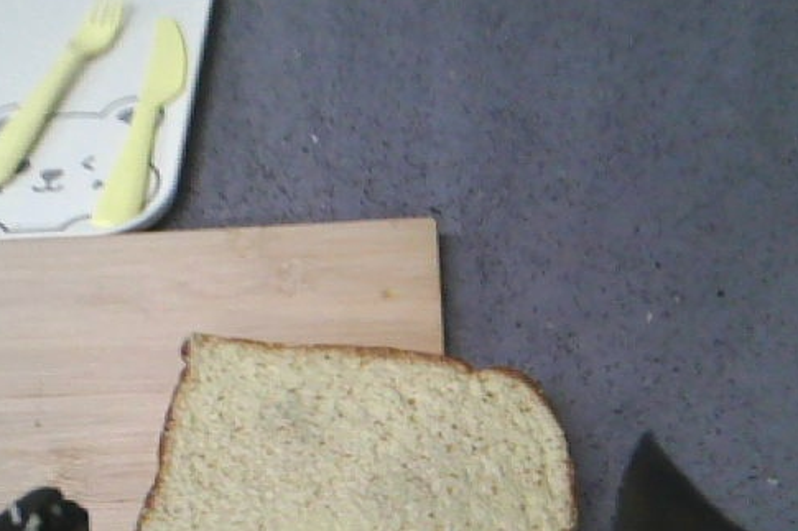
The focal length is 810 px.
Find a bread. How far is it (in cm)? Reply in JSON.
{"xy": [346, 510], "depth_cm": 27.0}
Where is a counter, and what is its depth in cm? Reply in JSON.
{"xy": [598, 158], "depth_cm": 38.6}
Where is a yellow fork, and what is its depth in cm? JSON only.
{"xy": [46, 91], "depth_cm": 43.8}
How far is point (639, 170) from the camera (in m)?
0.379
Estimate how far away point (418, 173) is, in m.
0.392
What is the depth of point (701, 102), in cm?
39.9
